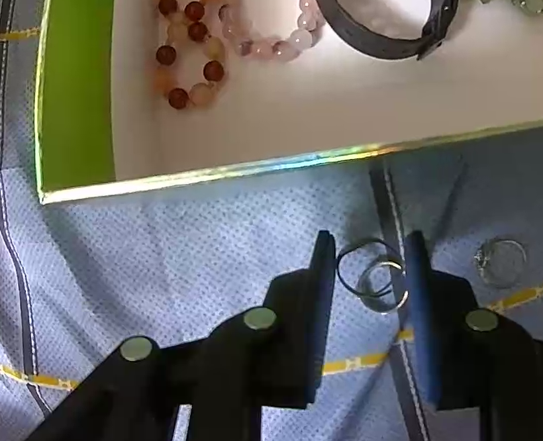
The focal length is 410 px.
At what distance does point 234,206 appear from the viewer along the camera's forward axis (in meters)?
0.149

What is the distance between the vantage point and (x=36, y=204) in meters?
0.157

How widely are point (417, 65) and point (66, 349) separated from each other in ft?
0.609

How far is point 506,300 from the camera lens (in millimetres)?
134

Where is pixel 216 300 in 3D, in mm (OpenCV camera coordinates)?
(-21, 30, 150)

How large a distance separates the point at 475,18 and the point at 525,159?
60mm

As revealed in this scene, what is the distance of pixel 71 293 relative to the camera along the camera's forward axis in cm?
15.6

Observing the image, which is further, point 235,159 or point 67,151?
point 235,159

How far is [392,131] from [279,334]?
0.086m

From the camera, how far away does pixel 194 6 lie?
14.0 cm

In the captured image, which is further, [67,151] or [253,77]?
[253,77]

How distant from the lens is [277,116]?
0.143 meters

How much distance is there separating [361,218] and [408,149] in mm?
74

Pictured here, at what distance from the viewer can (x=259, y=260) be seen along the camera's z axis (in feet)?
0.486

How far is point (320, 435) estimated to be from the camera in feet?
0.469

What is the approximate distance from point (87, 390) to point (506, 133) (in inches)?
3.84

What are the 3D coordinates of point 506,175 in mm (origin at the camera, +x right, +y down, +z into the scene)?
(87, -15, 133)

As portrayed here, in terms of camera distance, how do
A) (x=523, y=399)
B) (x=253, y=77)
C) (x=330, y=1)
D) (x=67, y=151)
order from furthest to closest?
(x=253, y=77) → (x=330, y=1) → (x=67, y=151) → (x=523, y=399)

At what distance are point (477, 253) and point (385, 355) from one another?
0.168 feet

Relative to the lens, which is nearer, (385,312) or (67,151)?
(67,151)

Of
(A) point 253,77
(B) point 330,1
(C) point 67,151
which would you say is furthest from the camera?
(A) point 253,77

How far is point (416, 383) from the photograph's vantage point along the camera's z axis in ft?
0.459

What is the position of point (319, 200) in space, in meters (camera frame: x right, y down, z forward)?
(0.017, -0.007, 0.144)
